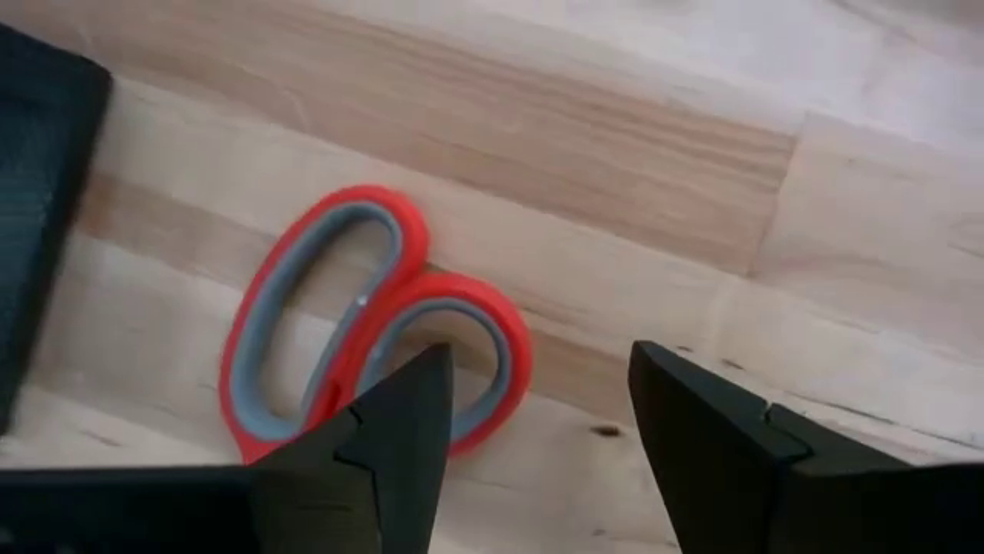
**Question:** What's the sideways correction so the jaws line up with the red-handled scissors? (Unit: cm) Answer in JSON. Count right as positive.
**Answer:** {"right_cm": -3.3}

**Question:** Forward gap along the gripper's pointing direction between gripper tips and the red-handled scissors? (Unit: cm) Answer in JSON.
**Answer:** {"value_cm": 1.8}

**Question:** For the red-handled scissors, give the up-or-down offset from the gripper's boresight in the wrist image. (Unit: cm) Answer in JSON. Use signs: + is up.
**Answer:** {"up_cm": 1.0}

